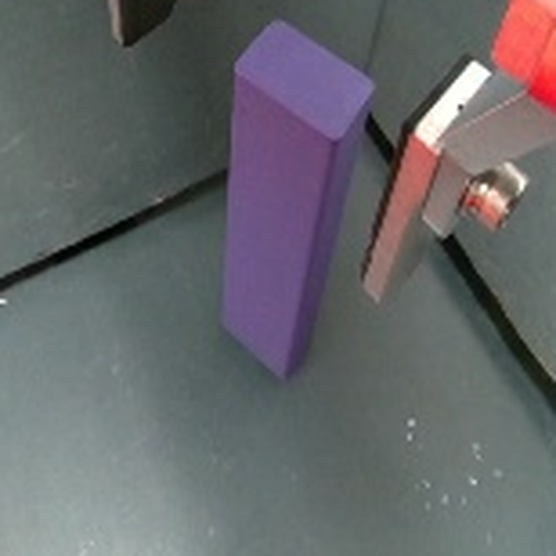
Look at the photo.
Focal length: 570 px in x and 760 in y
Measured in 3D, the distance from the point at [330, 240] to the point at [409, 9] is 134 millimetres.
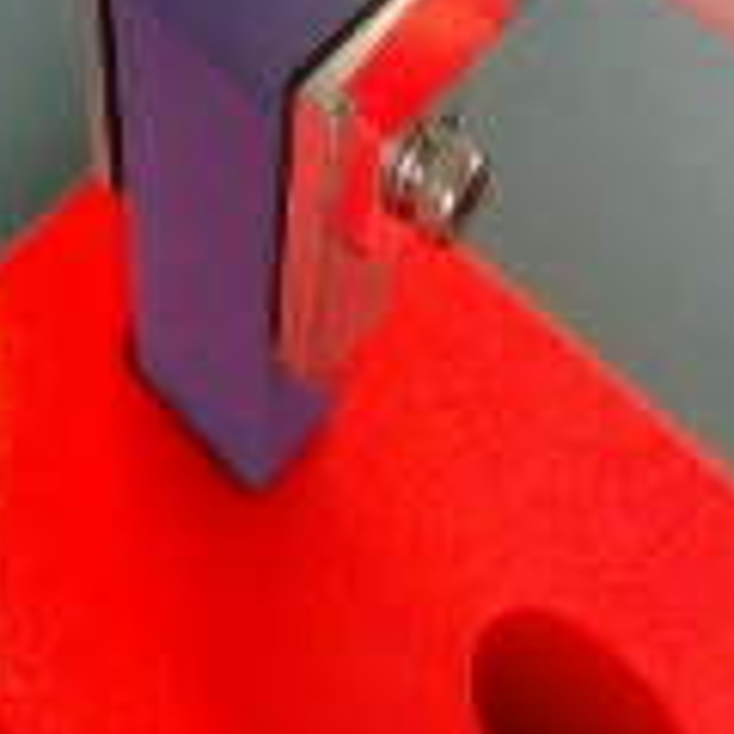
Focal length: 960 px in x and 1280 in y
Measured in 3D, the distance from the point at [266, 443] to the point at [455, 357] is 43 millimetres.
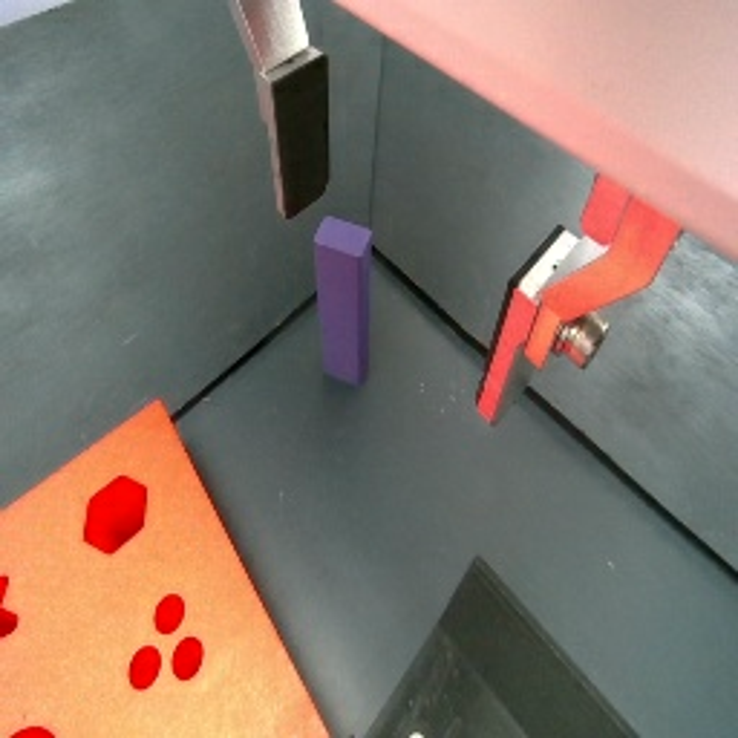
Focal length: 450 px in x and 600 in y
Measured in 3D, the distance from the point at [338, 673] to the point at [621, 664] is 165 millimetres.
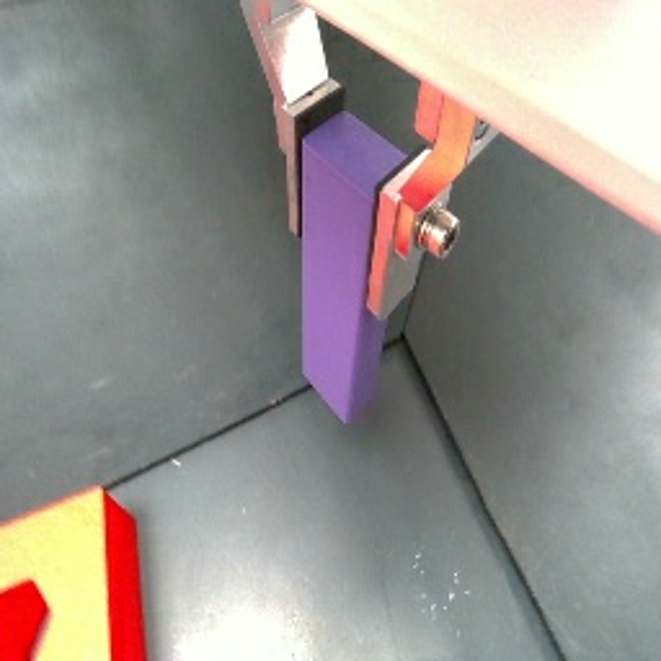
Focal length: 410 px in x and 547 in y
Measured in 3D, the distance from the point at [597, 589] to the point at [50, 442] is 321 millimetres.
